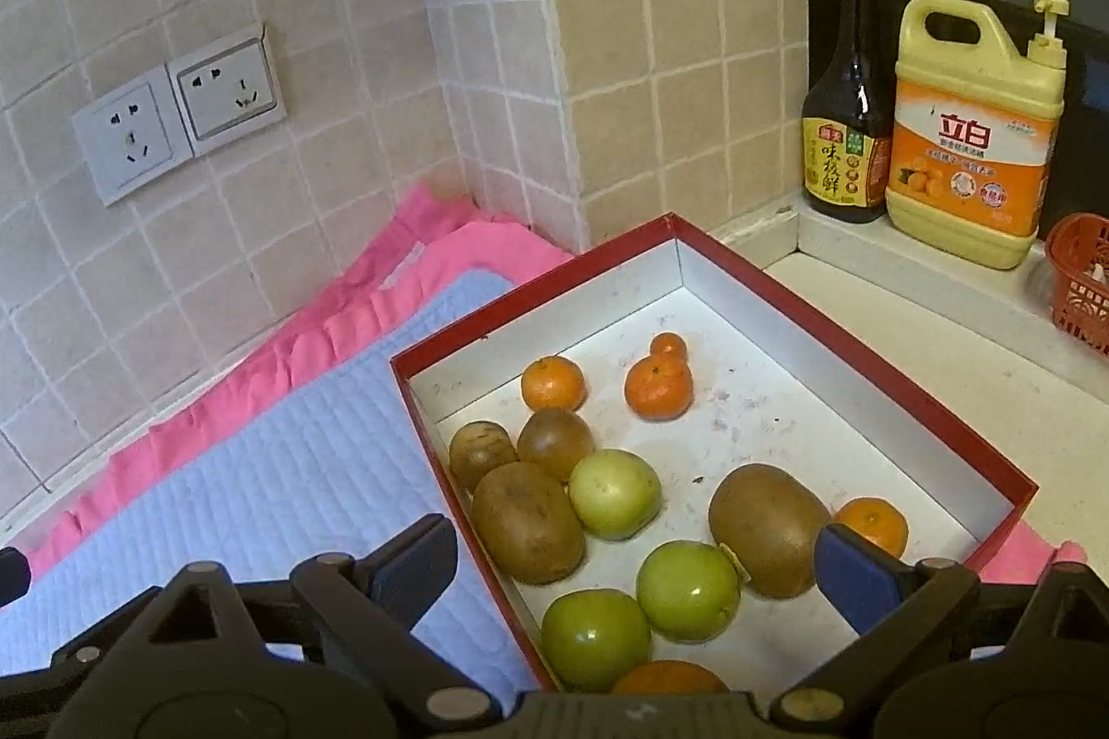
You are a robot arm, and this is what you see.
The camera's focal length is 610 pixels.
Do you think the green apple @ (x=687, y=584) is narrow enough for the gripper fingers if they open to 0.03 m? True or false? false
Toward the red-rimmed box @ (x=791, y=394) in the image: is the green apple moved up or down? up
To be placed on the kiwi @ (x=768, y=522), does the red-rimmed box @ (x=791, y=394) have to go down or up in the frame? down
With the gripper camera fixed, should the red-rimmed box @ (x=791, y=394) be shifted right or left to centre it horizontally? left
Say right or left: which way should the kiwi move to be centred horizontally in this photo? left
